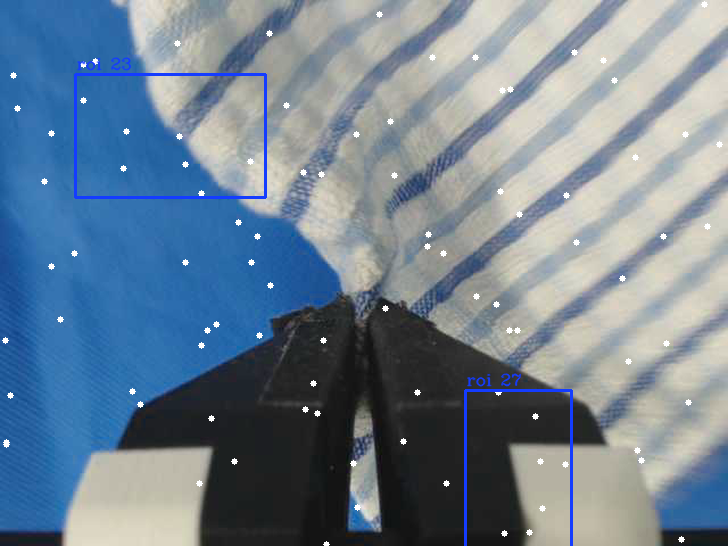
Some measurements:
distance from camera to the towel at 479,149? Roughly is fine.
I'd estimate 186 millimetres.

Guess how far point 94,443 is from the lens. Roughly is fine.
Its depth is about 194 millimetres.

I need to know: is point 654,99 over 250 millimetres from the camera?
No

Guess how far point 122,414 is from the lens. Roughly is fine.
I'd say 193 millimetres.

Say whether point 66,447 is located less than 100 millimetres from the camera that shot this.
No

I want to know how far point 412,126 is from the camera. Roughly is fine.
Point 412,126 sits about 182 millimetres away.

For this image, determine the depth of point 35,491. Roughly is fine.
194 millimetres, roughly.

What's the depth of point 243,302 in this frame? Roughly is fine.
I'd say 193 millimetres.

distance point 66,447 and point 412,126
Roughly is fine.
Around 122 millimetres.

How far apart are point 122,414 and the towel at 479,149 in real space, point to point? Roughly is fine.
About 115 millimetres, straight-line.

